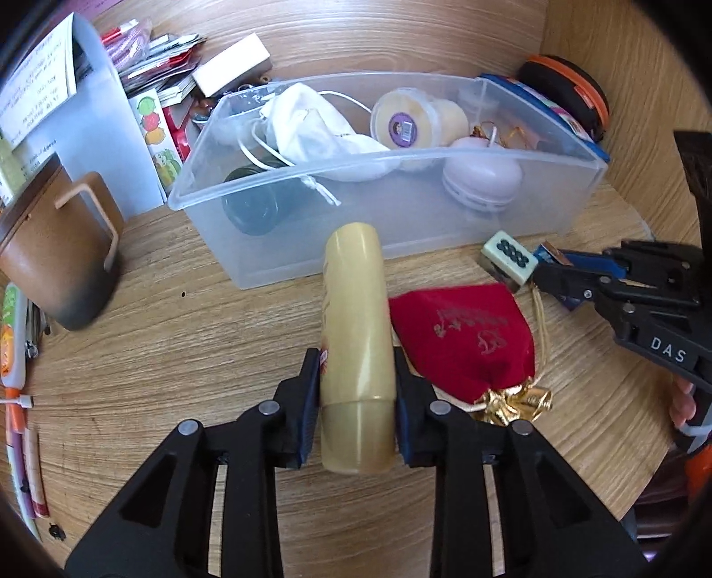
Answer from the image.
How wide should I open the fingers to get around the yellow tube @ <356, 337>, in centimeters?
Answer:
approximately 2.7 cm
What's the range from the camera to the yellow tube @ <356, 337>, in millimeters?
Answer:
approximately 96 mm
